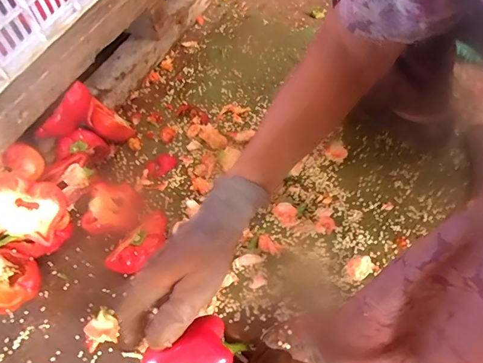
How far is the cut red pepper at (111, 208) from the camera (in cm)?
54.6
